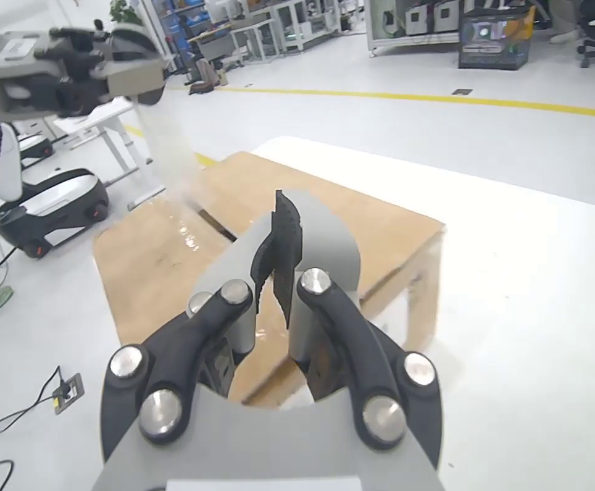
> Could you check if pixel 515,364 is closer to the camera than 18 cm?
no
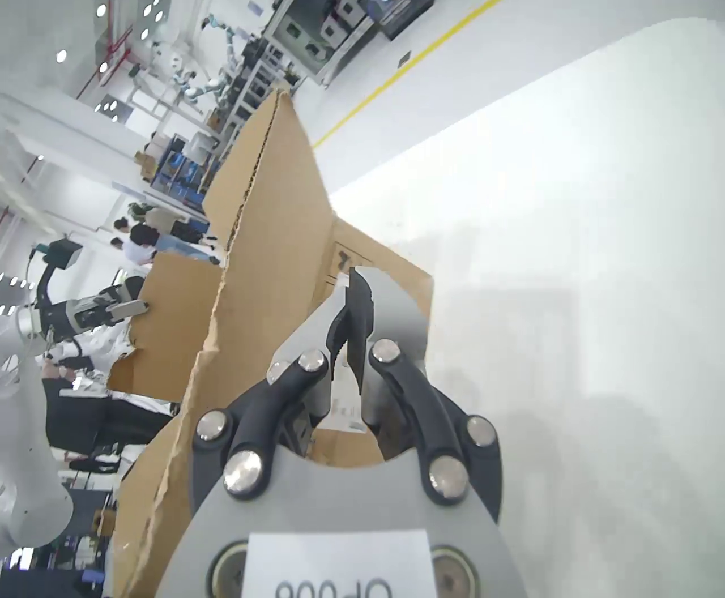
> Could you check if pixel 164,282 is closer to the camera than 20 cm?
no
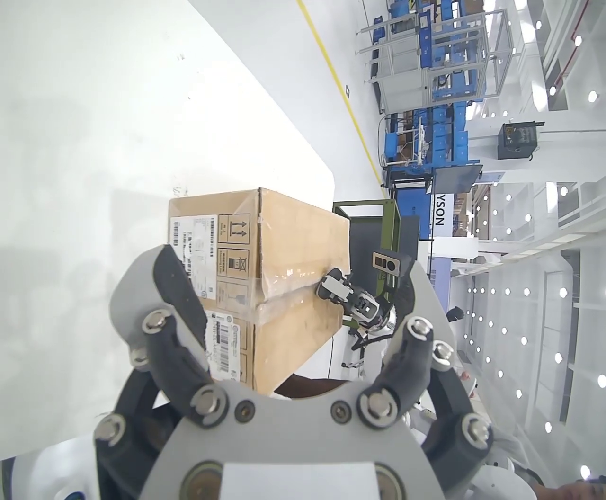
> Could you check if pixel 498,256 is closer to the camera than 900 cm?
yes
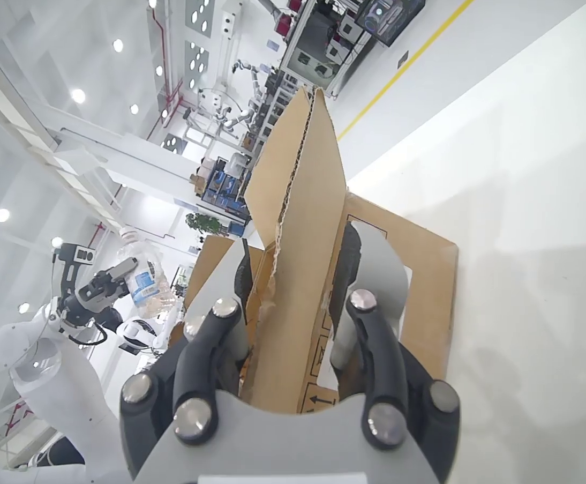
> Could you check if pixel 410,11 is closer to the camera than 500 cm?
yes
